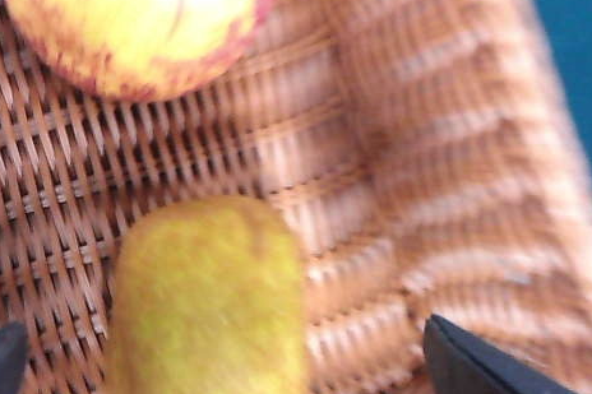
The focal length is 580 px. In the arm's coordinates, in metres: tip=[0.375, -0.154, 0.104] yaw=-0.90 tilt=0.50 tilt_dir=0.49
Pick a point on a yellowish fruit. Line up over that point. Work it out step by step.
Yellowish fruit: pixel (207, 329)
Spot straight below the gripper: (226, 328)
Error right in the image ~ -0.005 m
Error up in the image ~ 0.000 m
Image right, in the arm's axes = (cos(yaw), sin(yaw)) = (cos(-0.90), sin(-0.90)) = (0.622, -0.783)
Image up, in the arm's axes = (-sin(yaw), cos(yaw)) = (0.783, 0.622)
Move = error right * image right + error up * image up = -0.005 * (0.622, -0.783) + 0.000 * (0.783, 0.622) = (-0.003, 0.004) m
Target = tip + move = (0.375, -0.154) + (-0.003, 0.004) = (0.372, -0.150) m
Distance to move = sqrt((-0.003)**2 + 0.004**2) = 0.005 m
Lined up before the move (within 0.02 m)? 0.005 < 0.02, so yes
